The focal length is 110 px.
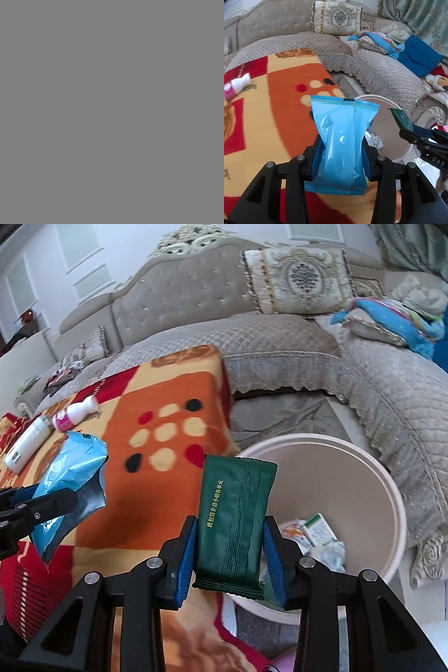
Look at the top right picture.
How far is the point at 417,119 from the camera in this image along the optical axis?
0.553 m

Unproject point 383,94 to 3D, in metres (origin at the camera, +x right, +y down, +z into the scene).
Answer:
(0.368, -0.137, 0.759)

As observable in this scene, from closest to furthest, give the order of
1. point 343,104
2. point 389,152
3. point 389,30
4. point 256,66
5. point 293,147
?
1. point 343,104
2. point 293,147
3. point 256,66
4. point 389,152
5. point 389,30

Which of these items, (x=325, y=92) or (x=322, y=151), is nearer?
(x=322, y=151)

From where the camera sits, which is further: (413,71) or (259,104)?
(413,71)

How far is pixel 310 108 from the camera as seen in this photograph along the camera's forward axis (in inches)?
8.86

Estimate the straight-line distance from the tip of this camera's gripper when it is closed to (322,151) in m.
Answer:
0.035

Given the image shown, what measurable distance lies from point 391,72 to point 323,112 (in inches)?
30.23

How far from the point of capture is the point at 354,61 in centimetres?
103.2

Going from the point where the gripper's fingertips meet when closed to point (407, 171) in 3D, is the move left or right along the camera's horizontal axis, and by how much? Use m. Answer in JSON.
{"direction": "right", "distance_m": 0.047}

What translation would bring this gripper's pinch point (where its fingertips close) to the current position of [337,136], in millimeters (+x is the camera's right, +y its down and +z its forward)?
(-4, -12, -29)

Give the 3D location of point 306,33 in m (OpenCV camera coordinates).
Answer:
(-0.381, -0.985, 1.029)

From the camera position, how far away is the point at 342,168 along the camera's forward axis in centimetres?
8.4

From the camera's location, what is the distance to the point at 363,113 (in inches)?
4.65

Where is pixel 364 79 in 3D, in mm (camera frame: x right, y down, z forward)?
(269, -316, 972)

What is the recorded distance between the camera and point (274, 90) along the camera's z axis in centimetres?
24.3

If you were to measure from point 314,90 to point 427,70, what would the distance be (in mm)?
1038

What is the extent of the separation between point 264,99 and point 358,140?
0.795ft

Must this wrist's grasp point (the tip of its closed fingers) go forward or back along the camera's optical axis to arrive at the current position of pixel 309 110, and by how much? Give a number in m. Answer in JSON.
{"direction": "forward", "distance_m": 0.090}

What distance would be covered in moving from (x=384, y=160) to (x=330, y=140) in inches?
2.07

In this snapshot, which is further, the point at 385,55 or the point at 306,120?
the point at 385,55

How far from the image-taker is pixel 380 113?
438mm

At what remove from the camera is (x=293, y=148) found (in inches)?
6.59

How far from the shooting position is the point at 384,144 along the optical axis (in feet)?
1.559

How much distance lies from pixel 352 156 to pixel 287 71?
0.319 metres

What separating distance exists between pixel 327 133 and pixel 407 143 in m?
0.331

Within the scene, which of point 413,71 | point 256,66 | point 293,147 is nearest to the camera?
point 293,147
